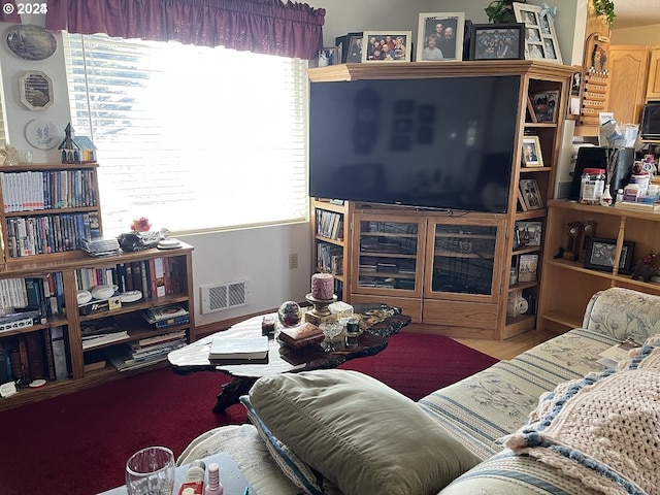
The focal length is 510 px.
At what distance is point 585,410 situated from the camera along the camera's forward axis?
953 millimetres

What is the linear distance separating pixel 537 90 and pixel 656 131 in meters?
2.01

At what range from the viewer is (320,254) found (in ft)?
12.9

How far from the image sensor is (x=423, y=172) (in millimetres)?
3289

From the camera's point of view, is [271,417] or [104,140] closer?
[271,417]

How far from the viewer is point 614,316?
7.31ft

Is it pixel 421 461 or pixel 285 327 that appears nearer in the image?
pixel 421 461

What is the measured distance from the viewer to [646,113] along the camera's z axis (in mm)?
4746

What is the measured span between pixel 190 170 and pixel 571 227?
8.41 feet

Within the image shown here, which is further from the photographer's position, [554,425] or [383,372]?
[383,372]

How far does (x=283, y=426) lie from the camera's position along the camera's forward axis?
117cm

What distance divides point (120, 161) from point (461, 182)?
6.86 feet

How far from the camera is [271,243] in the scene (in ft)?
12.4

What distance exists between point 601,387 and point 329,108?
2776mm

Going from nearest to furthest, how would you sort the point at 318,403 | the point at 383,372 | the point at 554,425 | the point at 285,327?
the point at 554,425
the point at 318,403
the point at 285,327
the point at 383,372

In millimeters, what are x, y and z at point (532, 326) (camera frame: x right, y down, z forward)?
(1441, 561, 3631)

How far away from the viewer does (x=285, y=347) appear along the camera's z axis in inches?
87.2

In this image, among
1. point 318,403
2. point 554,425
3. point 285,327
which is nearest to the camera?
point 554,425

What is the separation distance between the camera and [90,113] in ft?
9.54

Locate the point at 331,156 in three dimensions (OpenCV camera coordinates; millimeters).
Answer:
(11, -635, 3551)

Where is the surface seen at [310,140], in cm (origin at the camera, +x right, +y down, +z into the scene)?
(-13, -75, 361)

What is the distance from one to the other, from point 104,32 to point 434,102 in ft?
6.33

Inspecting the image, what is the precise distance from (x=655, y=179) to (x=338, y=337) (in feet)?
11.9
